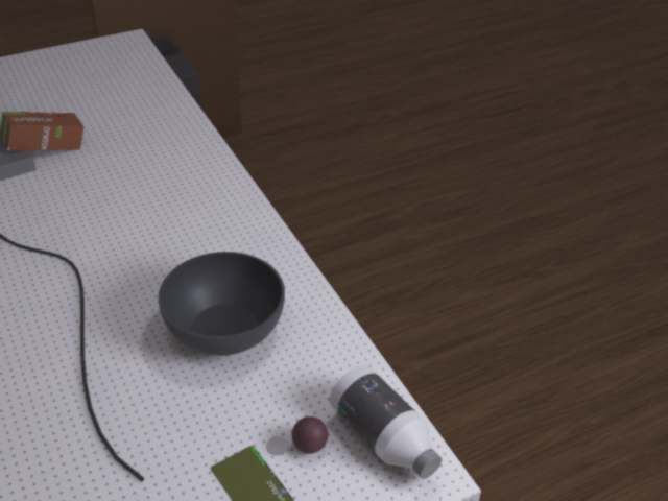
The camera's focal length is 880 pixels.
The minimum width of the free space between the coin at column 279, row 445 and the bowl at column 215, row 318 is 111mm.
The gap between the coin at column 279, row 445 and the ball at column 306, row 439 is 10mm.
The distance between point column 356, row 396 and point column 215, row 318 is 240mm.
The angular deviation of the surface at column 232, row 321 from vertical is 90 degrees.
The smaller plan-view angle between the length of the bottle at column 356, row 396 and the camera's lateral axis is 53 degrees.
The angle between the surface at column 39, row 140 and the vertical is 0 degrees.
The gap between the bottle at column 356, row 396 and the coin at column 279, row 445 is 62mm.
